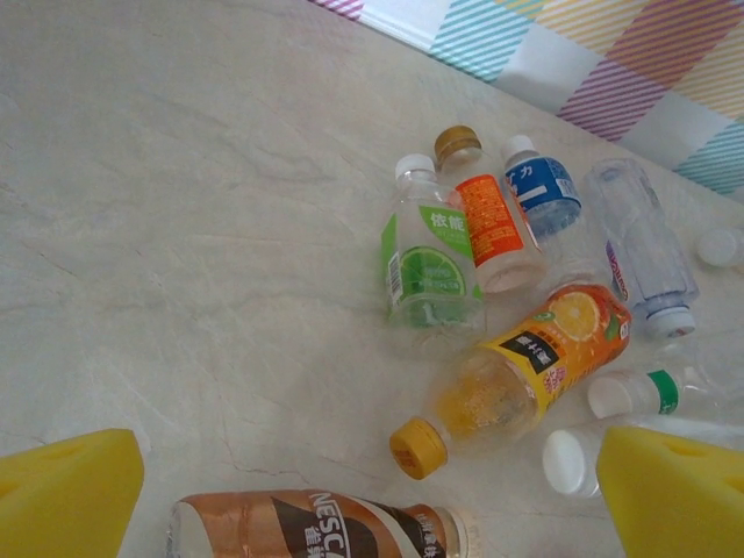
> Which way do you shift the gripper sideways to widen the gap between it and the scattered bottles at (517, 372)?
left
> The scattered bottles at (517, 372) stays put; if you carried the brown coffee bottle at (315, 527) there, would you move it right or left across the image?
right
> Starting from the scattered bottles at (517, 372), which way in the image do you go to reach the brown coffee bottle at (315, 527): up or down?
down
